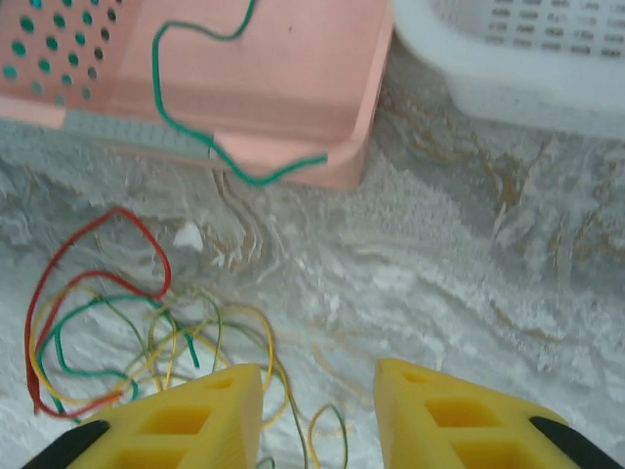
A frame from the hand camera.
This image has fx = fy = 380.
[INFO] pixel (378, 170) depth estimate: 23.5 centimeters
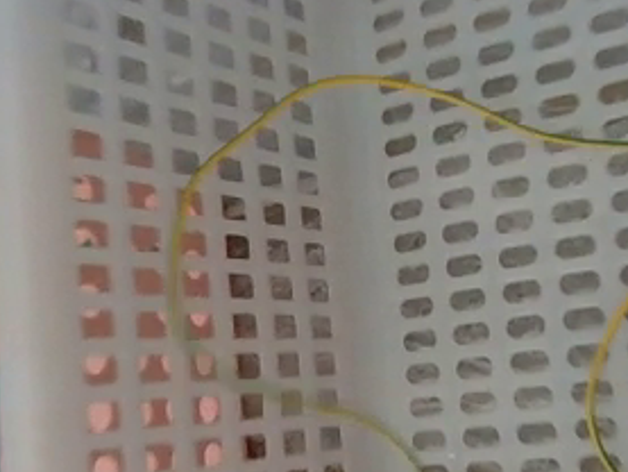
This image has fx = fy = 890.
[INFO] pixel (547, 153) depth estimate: 23.8 centimeters
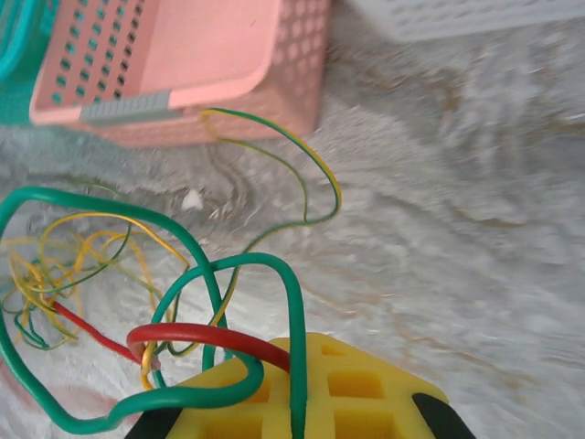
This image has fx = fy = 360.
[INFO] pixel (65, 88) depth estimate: 28.3 centimeters
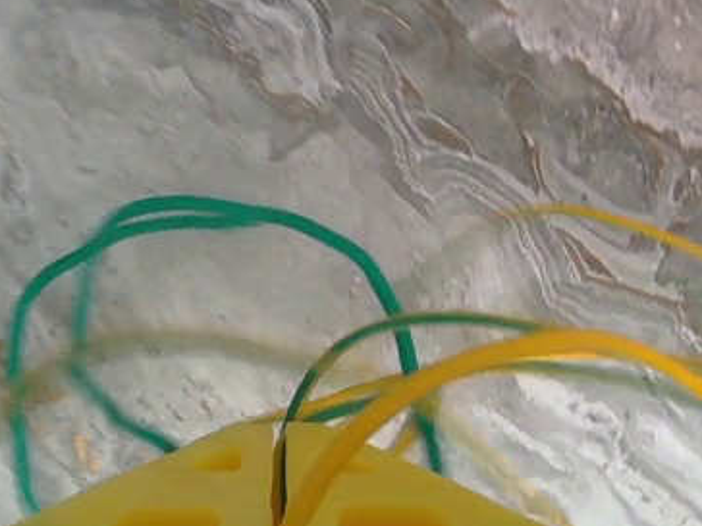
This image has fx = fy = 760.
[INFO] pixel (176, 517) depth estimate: 7.2 centimeters
